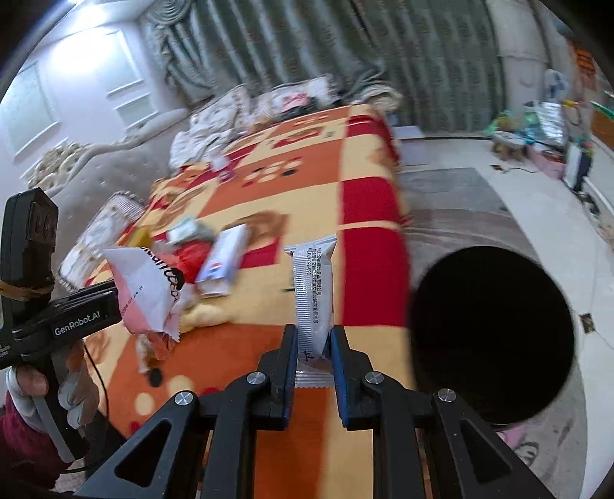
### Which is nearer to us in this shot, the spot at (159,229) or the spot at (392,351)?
Of the spot at (159,229) and the spot at (392,351), the shallower in depth is the spot at (392,351).

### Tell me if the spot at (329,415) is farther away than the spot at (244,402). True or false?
True.

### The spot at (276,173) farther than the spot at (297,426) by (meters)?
From the viewpoint, the spot at (276,173) is farther than the spot at (297,426) by approximately 0.346 m.

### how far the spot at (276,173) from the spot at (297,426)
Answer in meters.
The actual distance between the spot at (276,173) and the spot at (297,426) is close to 0.495 m.

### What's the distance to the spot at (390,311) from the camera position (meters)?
The estimated depth of the spot at (390,311) from the camera is 0.204 m.

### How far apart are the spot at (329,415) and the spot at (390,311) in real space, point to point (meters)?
Between the spot at (329,415) and the spot at (390,311), the distance is 0.105 m.

